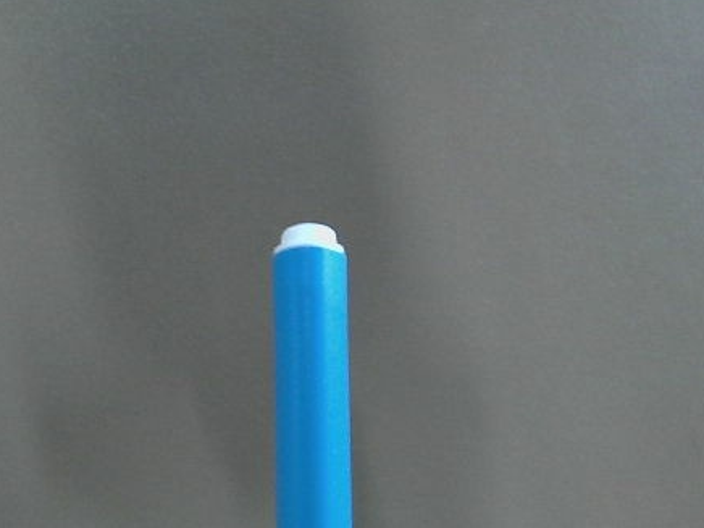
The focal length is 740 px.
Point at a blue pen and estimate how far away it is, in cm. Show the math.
Pixel: (309, 265)
Edges: (276, 474), (348, 473)
Apparent size = sqrt((348 - 276)^2 + (474 - 473)^2) = 72 px
Physical size: about 1.4 cm
Distance from the camera = focal length * physical size / apparent size = 740 * 1.4 / 72 = 14.4 cm
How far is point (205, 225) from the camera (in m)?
0.243
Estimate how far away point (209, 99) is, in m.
0.243
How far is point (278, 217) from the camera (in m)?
0.244
